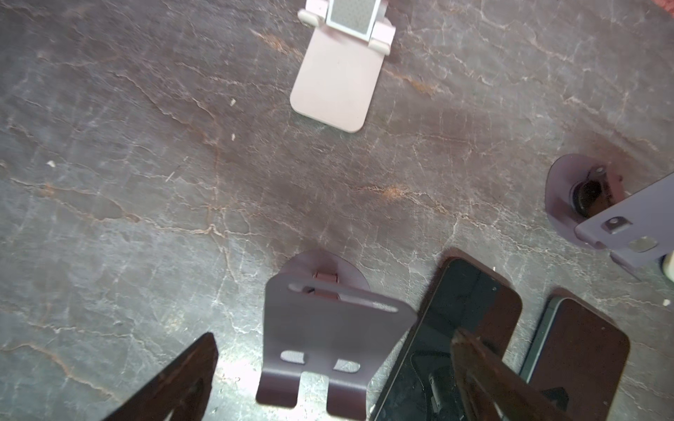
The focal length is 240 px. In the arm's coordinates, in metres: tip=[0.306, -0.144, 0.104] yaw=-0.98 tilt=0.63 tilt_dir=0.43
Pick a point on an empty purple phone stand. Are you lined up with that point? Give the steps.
Empty purple phone stand: pixel (328, 335)
Where the gripper would land if lowered straight down: (333, 337)
Offset right in the image ~ -0.001 m
Offset up in the image ~ 0.000 m
Image right, in the arm's axes = (cos(yaw), sin(yaw)) = (cos(-0.98), sin(-0.98)) = (0.557, -0.830)
Image up, in the arm's axes = (-sin(yaw), cos(yaw)) = (0.830, 0.557)
Move = offset right * image right + offset up * image up = -0.001 * (0.557, -0.830) + 0.000 * (0.830, 0.557) = (-0.001, 0.001) m
New position = tip + move = (0.306, -0.144) + (-0.001, 0.001) = (0.305, -0.143) m
Distance to move = sqrt((-0.001)**2 + 0.001**2) = 0.001 m
Lined up (within 0.02 m)? 0.001 < 0.02, so yes
